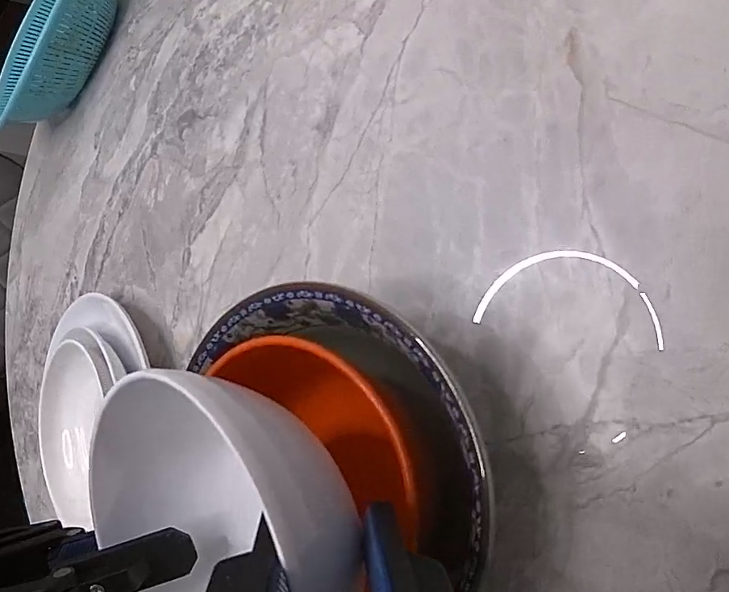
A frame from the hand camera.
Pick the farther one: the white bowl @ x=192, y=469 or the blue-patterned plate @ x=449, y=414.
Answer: the white bowl
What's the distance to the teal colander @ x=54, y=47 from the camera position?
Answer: around 39.5 centimetres
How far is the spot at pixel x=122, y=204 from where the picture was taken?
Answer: around 36.1 centimetres
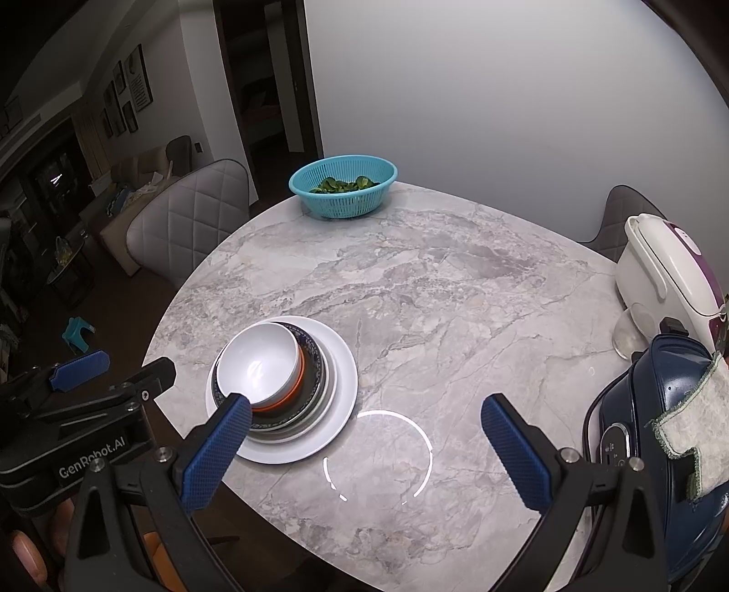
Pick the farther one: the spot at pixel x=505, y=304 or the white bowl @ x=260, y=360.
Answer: the spot at pixel x=505, y=304
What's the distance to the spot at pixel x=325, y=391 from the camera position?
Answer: around 32.4 centimetres
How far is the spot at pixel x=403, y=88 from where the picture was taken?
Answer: around 81.2 centimetres
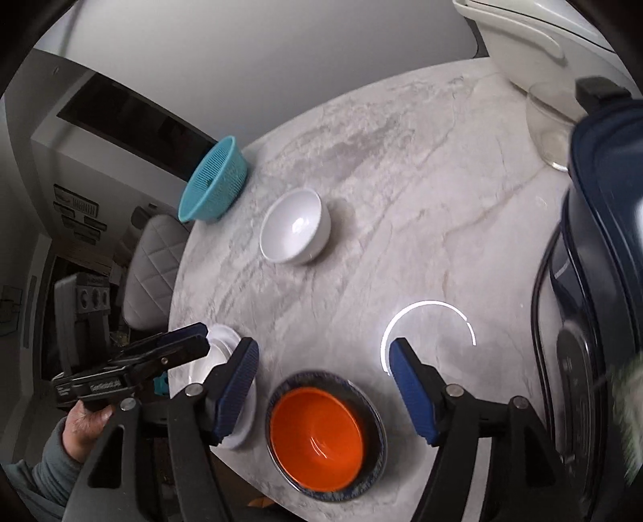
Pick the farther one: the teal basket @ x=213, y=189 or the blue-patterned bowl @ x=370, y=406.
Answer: the teal basket
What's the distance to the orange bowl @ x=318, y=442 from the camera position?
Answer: around 23.3 centimetres
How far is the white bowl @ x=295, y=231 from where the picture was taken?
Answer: around 36.9 centimetres
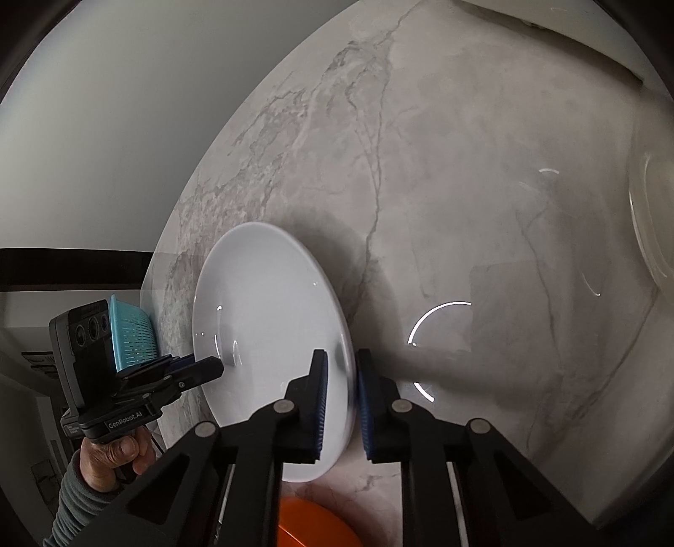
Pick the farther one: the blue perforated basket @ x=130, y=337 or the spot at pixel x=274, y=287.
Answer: the blue perforated basket @ x=130, y=337
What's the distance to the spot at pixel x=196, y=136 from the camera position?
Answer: around 58.4 centimetres
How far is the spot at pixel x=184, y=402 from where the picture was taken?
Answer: around 32.5 centimetres
